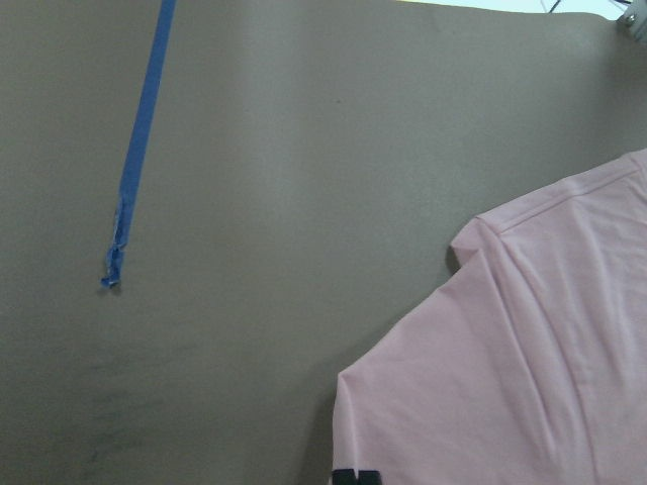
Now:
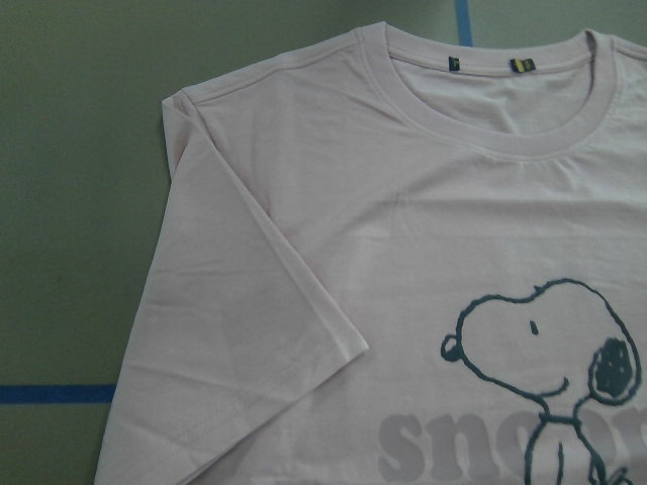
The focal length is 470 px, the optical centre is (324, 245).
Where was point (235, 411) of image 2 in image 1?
out of view
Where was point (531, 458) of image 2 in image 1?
out of view
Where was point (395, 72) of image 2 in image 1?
out of view
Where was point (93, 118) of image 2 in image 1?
[385, 248]
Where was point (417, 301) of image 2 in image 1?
out of view
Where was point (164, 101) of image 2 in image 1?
[458, 229]
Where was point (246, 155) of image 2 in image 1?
[565, 293]
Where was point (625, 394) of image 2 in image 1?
out of view
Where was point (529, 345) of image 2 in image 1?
out of view
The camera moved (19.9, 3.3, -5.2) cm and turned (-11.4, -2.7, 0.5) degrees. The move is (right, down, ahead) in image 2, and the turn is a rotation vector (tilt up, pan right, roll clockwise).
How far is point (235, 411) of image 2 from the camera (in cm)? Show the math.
Match in image 1: out of view, so can't triangulate
Estimated depth: about 25.9 cm
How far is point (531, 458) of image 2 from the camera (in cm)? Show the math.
Match in image 1: out of view, so can't triangulate
Estimated depth: about 26.4 cm
